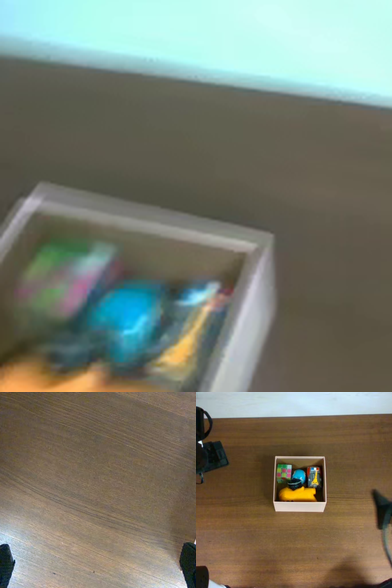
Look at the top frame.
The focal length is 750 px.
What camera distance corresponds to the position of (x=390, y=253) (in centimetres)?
63.2

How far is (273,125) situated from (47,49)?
0.929 feet

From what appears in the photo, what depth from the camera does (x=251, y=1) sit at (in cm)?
73.0

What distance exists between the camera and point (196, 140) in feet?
2.435

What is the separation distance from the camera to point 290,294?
0.617 meters

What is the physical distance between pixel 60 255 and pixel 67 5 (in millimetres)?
336

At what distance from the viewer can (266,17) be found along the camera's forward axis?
740 mm

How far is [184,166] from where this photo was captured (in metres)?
0.723

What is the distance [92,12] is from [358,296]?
42.3cm

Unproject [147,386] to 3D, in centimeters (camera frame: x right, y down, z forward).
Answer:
(-3.1, 12.9, 51.8)

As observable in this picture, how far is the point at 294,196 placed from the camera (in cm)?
68.3

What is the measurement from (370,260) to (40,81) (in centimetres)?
41.0

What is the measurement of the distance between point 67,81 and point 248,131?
0.689ft

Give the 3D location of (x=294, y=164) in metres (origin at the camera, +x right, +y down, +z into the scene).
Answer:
(0.096, -0.031, 0.709)

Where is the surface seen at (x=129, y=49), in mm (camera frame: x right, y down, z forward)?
(-70, -161, 833)

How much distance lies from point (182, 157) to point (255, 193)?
3.40 inches

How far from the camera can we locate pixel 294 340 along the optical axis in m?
0.590

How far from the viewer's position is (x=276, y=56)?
0.772 m
